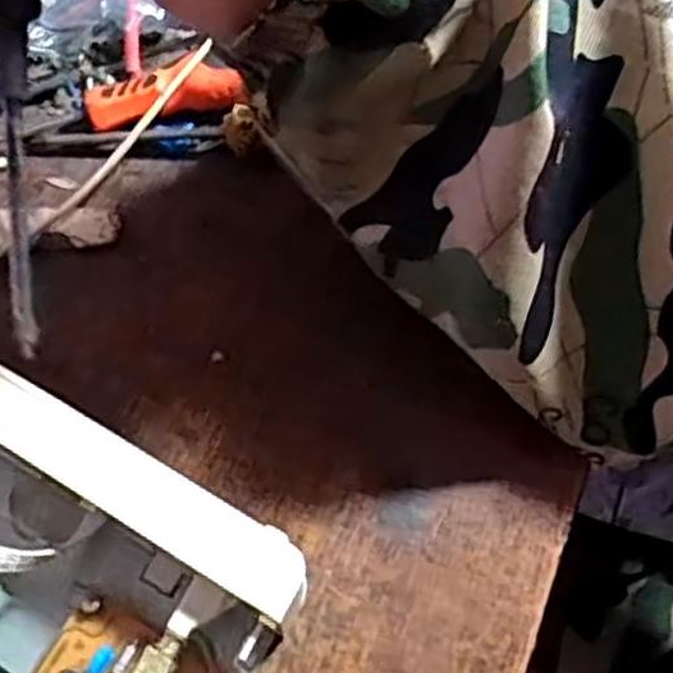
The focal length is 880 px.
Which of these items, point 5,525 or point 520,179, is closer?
point 520,179

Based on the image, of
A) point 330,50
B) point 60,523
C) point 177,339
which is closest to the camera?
point 330,50

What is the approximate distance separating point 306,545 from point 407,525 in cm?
3.5

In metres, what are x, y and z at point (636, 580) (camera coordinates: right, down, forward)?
(0.193, 0.154, 0.589)

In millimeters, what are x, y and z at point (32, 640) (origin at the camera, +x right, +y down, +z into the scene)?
(-98, 97, 300)

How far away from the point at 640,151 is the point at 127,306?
0.200 m

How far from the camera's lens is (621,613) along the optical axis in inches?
22.53

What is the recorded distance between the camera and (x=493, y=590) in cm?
30.7

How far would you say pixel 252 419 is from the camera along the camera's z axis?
0.331m

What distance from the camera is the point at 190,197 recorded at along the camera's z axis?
14.41 inches

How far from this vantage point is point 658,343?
28.6 centimetres

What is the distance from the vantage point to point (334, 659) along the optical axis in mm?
299

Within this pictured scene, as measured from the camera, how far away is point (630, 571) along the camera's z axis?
0.595m

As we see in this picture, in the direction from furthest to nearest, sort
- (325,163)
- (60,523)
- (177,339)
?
(177,339) > (60,523) > (325,163)

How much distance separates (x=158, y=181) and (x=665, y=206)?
0.210 meters

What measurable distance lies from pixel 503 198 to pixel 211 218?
15.5cm

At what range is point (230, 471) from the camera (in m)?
0.323

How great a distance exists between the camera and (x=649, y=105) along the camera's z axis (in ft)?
0.840

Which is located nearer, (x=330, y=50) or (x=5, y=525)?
(x=330, y=50)

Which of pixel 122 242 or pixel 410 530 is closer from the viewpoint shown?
pixel 410 530

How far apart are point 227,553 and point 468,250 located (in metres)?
0.117

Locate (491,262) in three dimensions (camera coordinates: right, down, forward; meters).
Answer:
(0.046, -0.022, 0.260)
